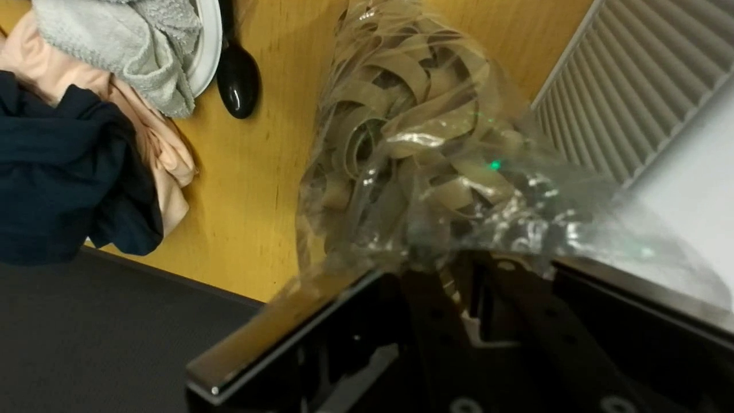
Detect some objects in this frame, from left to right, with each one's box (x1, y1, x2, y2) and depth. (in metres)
peach cloth: [0, 11, 196, 235], 0.341 m
navy blue cloth: [0, 71, 162, 265], 0.317 m
gray cloth: [33, 0, 201, 118], 0.312 m
white plate: [185, 0, 223, 98], 0.338 m
black plastic spoon: [216, 0, 261, 119], 0.335 m

